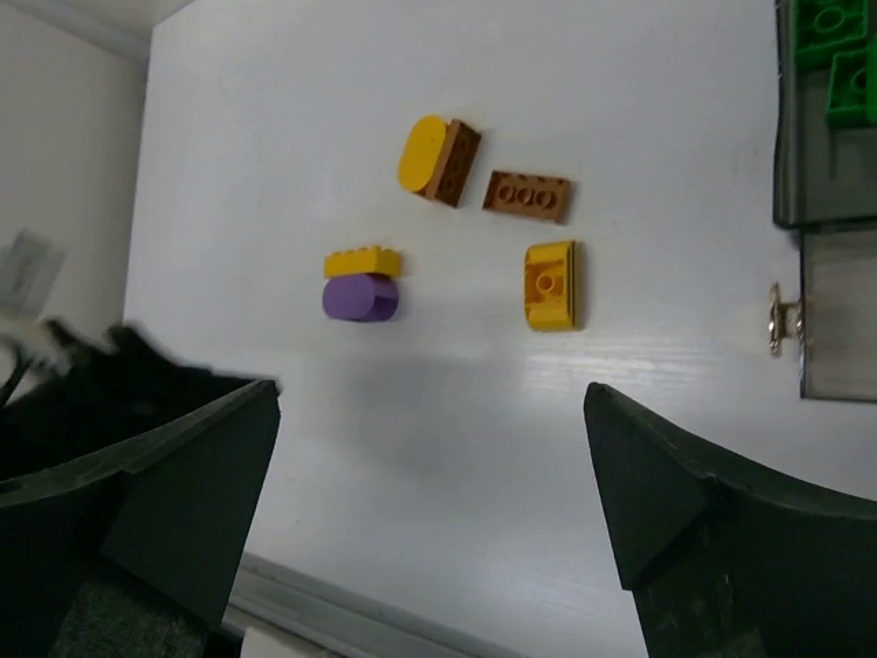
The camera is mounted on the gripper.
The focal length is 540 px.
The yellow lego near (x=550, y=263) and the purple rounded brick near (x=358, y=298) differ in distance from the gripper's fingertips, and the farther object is the purple rounded brick.
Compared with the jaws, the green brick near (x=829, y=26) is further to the right in the image.
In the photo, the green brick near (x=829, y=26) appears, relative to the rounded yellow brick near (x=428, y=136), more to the right.
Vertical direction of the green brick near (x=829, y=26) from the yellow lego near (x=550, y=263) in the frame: up
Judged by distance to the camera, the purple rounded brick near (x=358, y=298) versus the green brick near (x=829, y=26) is farther.
